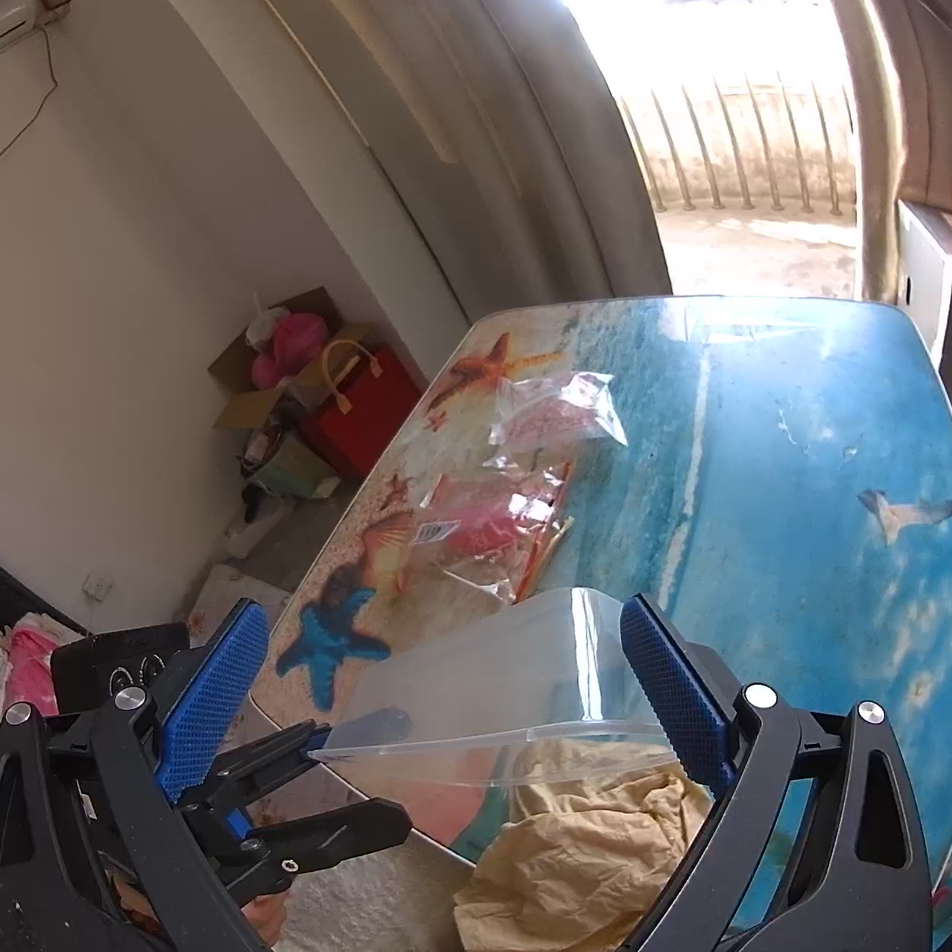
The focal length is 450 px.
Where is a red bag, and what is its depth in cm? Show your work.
Position in the image: (353, 428)
Endpoints: (318, 452), (389, 348)
Size in the image = sqrt((389 - 318)^2 + (452 - 348)^2) = 126 px
Actual size ≈ 36.5 cm
Distance from the camera = focal length * actual size / size in the image = 450 * 36.5 / 126 = 130.4 cm
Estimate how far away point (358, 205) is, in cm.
103.8
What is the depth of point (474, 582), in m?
0.326
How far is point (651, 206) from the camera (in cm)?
79.6
